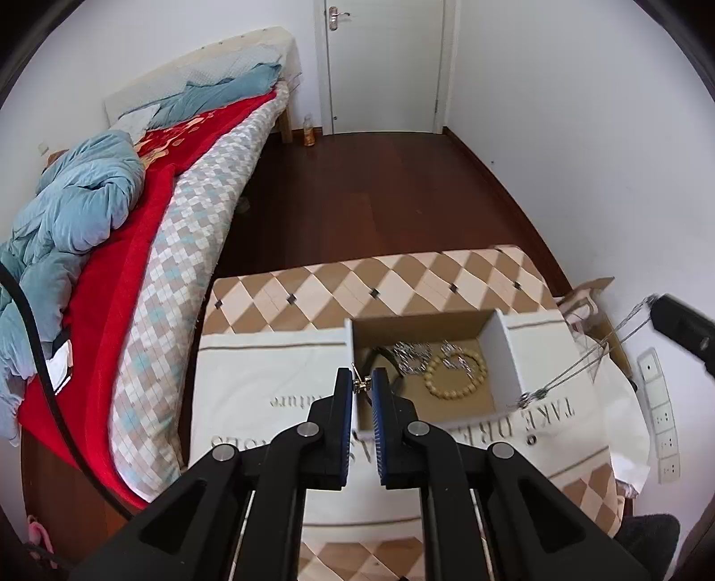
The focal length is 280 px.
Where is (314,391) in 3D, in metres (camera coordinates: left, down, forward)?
(0.054, 0.107, 0.317)

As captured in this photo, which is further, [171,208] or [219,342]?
[171,208]

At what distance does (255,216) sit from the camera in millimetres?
1230

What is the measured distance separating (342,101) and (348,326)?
6.504 ft

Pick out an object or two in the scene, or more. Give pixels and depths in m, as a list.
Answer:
- open box [507,353]: 0.272 m

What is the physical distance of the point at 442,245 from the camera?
3.596 ft

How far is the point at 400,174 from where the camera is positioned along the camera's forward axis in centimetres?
143.0

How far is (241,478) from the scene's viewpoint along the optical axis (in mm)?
62

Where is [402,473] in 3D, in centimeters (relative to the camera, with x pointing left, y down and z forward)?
(-1.2, 4.8, 6.6)

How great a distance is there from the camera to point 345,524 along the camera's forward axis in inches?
8.89

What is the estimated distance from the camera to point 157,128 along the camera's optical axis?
1.097 meters

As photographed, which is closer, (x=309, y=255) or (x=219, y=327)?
(x=219, y=327)

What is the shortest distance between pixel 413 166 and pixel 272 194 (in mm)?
847

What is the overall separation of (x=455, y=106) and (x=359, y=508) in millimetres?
2242

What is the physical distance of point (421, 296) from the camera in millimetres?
396

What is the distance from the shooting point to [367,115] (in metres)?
1.708

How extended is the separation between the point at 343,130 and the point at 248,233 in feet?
4.111

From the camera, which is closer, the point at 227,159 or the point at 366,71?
the point at 227,159
